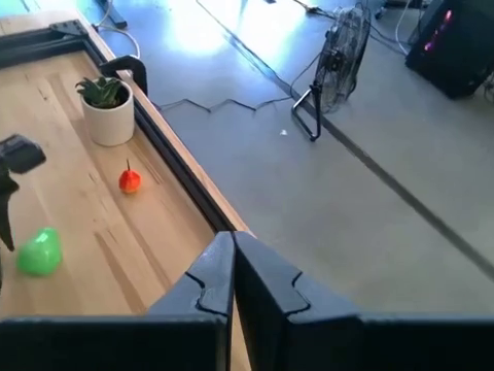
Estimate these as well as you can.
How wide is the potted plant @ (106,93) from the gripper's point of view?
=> 7.2 centimetres
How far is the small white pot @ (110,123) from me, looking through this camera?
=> 48.8 centimetres
